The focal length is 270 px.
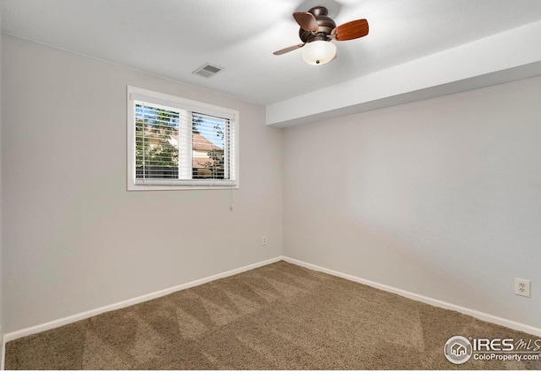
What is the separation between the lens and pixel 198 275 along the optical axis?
10.6 feet

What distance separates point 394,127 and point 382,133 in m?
0.14

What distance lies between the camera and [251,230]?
3.80m

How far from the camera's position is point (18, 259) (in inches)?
82.6

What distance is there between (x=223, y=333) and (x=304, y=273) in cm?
164

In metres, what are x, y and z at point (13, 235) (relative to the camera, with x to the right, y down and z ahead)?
(-1.96, 0.35, 2.08)

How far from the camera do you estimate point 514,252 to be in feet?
7.55

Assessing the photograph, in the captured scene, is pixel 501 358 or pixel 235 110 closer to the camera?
pixel 501 358

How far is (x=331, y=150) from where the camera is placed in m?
3.57

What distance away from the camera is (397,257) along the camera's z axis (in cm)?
299

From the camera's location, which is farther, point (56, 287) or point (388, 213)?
point (388, 213)

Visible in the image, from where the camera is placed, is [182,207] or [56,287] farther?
[182,207]

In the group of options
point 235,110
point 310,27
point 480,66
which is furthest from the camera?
point 235,110

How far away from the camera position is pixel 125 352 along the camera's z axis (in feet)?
6.37

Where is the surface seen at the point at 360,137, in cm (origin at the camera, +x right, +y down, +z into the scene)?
(107, -63, 329)

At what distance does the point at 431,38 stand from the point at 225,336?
9.28 feet

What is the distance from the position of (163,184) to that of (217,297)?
1.32 m

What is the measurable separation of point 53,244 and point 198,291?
4.65ft

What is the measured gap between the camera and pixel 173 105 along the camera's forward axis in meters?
2.99

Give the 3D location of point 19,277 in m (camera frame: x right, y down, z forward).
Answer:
(-1.94, 0.67, 2.11)

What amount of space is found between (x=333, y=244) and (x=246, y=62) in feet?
7.87

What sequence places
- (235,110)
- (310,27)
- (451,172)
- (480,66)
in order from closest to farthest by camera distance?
(310,27) → (480,66) → (451,172) → (235,110)

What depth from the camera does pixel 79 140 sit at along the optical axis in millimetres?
2378
